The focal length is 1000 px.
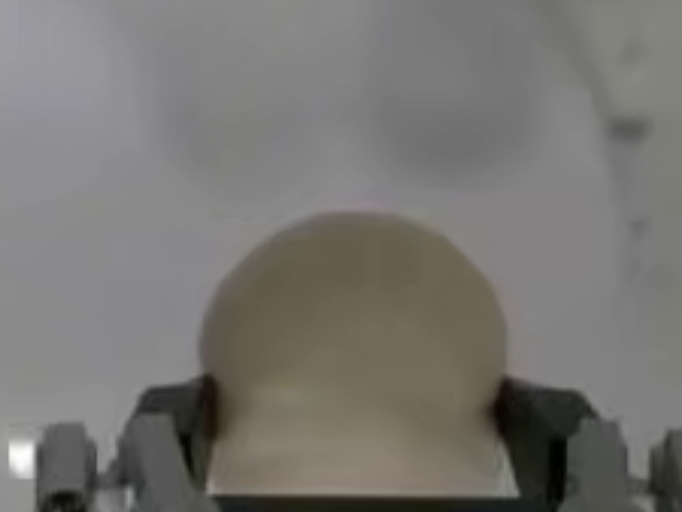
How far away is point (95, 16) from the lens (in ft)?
1.127

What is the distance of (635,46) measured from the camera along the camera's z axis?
380mm

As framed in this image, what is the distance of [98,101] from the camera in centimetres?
34.8

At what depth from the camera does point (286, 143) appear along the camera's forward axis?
0.360m

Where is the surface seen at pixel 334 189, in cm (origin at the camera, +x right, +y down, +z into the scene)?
(-0.3, -2.5, 36.4)

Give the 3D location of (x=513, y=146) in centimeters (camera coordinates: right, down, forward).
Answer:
(6.4, -4.1, 37.1)

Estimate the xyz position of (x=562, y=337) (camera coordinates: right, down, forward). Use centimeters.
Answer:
(8.3, 3.0, 37.9)

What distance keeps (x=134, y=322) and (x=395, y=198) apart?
0.104m

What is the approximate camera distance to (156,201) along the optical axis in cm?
35.4

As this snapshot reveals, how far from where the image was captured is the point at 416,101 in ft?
1.200

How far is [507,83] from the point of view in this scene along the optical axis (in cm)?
36.7

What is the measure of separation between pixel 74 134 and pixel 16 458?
115 mm

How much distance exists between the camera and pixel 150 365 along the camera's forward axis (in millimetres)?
357

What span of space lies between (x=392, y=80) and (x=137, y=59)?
0.305 ft

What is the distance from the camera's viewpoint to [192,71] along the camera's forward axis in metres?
0.352

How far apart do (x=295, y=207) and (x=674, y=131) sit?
15.0 centimetres
